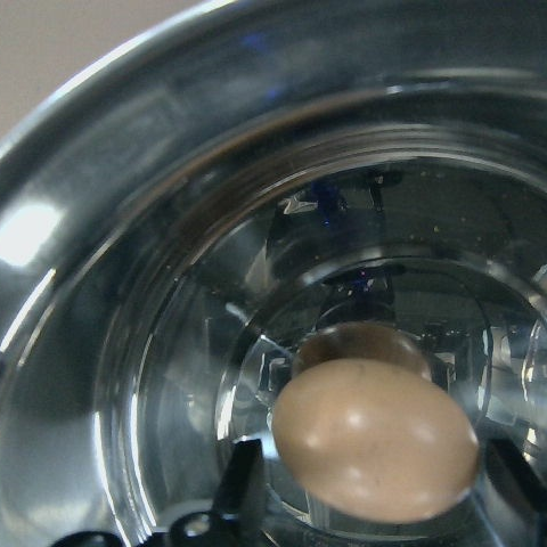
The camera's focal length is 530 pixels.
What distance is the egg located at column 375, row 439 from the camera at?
Maybe 0.133 meters.
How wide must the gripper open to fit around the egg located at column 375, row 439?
0.057 meters, roughly.
